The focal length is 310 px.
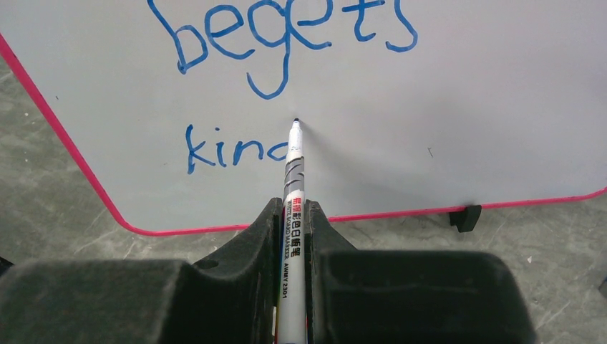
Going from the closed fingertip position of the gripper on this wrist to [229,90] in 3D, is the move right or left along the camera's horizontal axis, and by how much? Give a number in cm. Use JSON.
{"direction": "left", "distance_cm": 3.9}

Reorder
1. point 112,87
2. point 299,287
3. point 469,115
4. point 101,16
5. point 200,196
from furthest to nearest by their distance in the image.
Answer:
point 200,196 → point 469,115 → point 112,87 → point 101,16 → point 299,287

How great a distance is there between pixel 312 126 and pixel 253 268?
0.134 m

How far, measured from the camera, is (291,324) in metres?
0.093

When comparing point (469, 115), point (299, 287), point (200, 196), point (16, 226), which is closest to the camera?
point (299, 287)

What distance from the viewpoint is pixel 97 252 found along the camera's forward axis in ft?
0.903

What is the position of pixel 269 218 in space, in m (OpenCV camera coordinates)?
(-0.015, 0.018, 0.121)

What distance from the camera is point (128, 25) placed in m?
0.150

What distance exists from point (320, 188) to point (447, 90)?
109 mm

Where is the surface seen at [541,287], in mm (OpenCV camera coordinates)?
(219, 110, 290)

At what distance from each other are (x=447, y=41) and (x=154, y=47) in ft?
0.506

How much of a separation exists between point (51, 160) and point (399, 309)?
0.357 m

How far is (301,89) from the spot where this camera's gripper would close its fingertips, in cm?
7.1

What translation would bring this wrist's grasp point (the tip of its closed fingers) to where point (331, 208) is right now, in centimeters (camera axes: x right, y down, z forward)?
(2.3, 1.2, 10.3)

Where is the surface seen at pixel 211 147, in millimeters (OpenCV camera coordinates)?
(-63, -15, 201)

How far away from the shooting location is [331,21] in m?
0.155

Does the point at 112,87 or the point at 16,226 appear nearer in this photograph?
the point at 112,87

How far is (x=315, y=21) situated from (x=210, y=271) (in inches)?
5.17

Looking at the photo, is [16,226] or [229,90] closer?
[229,90]

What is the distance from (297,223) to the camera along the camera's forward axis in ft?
0.416

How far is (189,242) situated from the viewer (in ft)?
0.923

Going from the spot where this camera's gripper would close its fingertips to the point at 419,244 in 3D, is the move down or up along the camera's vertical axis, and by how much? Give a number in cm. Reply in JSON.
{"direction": "down", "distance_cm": 5.0}

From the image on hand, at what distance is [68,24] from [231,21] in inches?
3.10

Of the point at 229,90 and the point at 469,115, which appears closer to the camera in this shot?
the point at 229,90

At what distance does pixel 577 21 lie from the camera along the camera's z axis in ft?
0.538

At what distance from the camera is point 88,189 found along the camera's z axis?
0.931 feet

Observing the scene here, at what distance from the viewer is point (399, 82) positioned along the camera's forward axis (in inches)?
7.15
